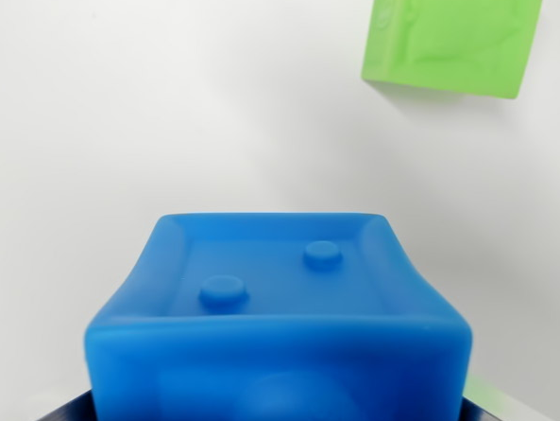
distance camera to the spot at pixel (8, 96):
237 mm
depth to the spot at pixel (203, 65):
232 mm
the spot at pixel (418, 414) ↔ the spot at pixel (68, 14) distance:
229 mm
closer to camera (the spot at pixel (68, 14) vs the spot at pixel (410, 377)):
The spot at pixel (410, 377)
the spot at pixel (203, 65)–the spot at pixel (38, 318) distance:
167 mm
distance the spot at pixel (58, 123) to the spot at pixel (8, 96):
26 mm
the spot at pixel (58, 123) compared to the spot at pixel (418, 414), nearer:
The spot at pixel (418, 414)
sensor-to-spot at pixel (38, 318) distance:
270 mm
